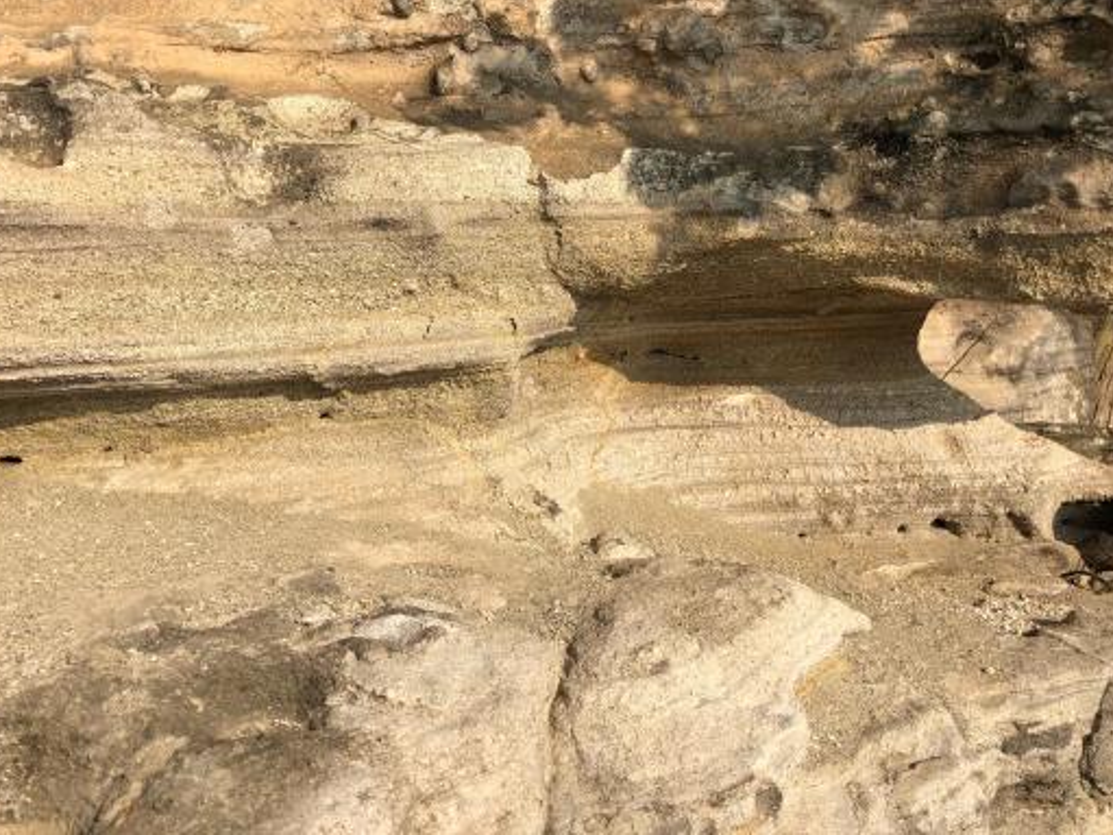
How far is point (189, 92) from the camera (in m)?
2.777
